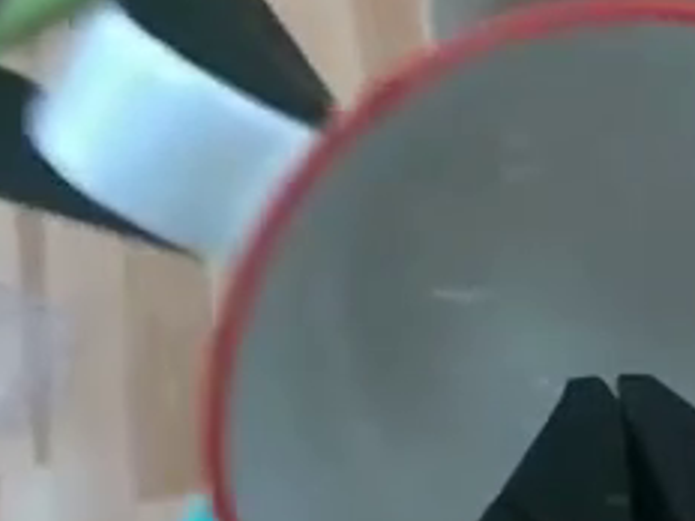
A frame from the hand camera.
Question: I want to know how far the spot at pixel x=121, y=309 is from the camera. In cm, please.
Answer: 48.7 centimeters

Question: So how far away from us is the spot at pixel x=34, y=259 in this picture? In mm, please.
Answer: 515 millimeters

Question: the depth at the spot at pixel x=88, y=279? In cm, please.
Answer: 49.9 centimeters

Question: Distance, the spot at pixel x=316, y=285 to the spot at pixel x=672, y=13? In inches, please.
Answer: 1.9 inches

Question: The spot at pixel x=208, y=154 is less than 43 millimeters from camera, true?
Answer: No

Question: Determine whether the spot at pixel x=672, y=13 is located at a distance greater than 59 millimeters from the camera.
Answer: Yes

